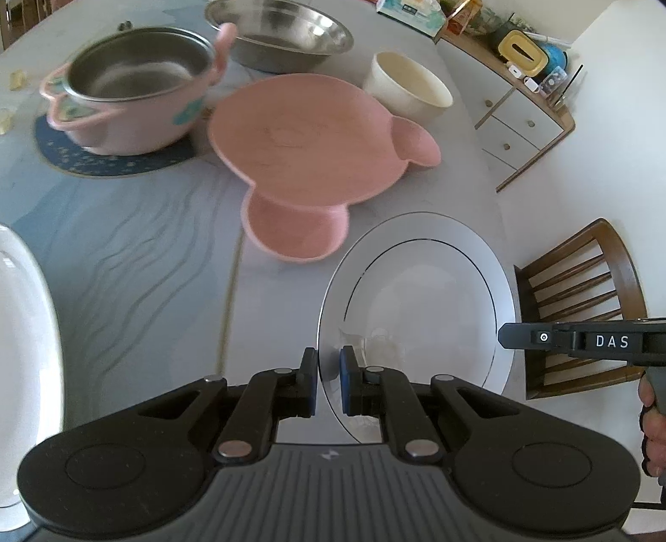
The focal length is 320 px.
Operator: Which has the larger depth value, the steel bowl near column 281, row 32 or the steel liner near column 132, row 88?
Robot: the steel bowl
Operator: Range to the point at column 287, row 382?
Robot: 3.9 inches
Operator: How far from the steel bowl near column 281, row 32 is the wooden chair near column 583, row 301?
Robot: 38.8 inches
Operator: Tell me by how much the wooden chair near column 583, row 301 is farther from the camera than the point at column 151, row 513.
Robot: 27.2 inches
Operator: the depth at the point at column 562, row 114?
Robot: 32.8 inches
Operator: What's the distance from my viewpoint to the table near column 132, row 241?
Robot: 7.7 inches
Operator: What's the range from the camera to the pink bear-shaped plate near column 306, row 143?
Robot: 11.3 inches
